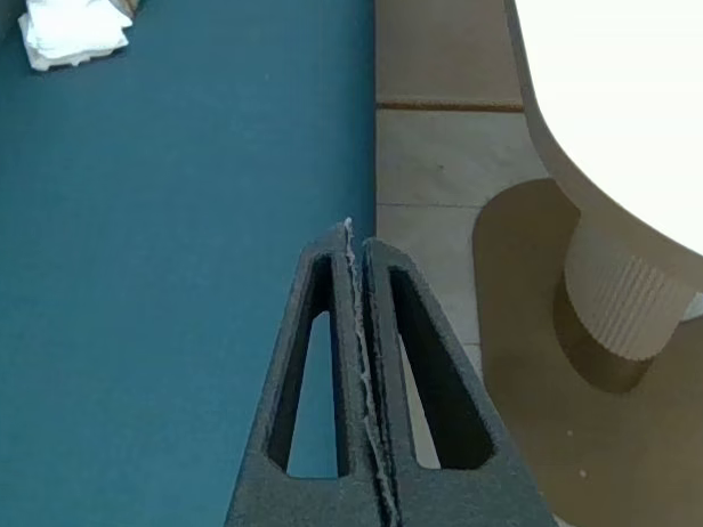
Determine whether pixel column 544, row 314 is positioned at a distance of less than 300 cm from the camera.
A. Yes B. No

A. Yes

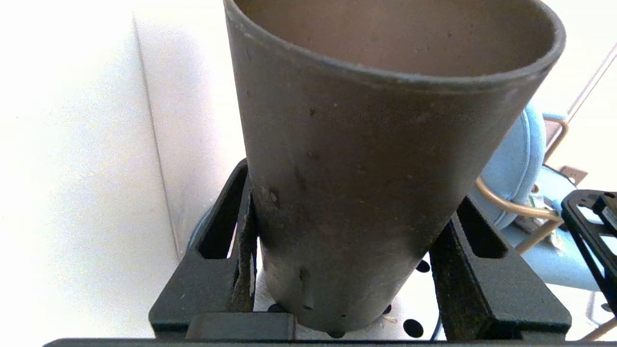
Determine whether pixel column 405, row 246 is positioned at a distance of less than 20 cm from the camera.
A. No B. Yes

B. Yes

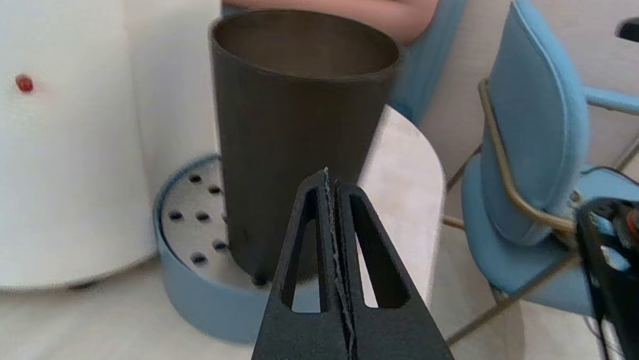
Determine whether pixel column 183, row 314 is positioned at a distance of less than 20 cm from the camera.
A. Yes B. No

B. No

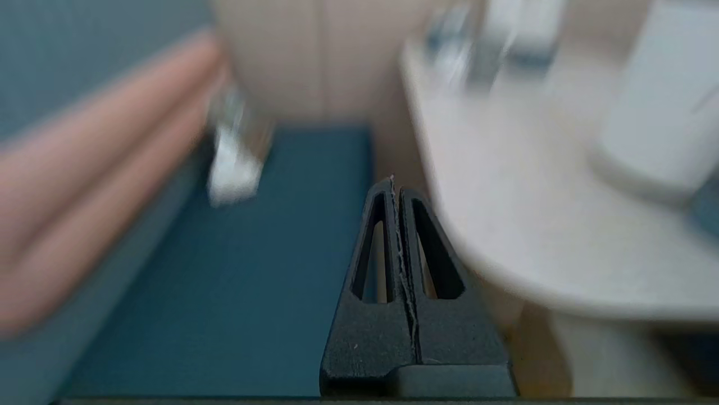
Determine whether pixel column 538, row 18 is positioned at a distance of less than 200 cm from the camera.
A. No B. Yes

B. Yes

